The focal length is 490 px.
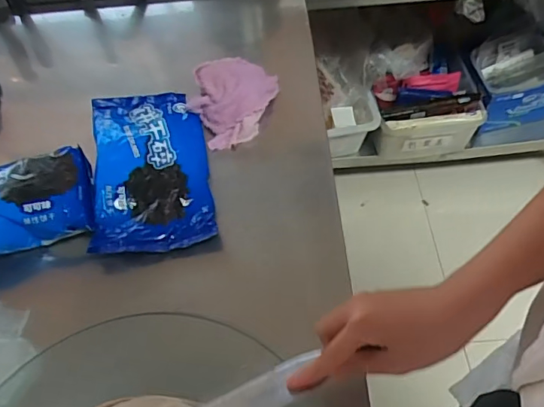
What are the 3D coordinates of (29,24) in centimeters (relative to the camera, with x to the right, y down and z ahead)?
(-46.1, -34.0, 92.9)

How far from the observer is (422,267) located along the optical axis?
149.0 cm

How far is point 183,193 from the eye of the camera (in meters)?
0.60

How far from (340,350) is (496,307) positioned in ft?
0.37

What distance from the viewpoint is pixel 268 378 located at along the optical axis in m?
0.39

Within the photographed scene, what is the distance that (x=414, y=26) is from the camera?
152.1 cm

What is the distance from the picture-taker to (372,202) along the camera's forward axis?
1.60 m

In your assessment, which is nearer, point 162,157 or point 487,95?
point 162,157

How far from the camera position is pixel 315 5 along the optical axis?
38.00 inches

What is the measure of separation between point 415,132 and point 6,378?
114.1cm

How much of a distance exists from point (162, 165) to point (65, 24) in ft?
1.65

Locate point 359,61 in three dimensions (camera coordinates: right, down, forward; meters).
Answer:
(0.246, -0.401, 1.385)

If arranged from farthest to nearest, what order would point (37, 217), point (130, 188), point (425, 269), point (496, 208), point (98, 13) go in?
point (496, 208) > point (425, 269) > point (98, 13) > point (130, 188) > point (37, 217)

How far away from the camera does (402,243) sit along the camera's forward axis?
1535 mm

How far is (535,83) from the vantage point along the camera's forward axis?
137.7 centimetres

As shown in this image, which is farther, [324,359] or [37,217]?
[37,217]

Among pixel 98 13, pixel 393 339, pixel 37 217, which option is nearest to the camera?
pixel 393 339

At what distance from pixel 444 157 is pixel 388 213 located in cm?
24.3

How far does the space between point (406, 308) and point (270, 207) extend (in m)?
0.29

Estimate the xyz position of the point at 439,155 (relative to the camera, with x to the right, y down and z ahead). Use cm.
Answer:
(51.5, -14.8, 150.7)

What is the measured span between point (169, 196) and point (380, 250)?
105.7 centimetres

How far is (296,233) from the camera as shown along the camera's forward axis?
59.1 cm

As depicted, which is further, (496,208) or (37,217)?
(496,208)
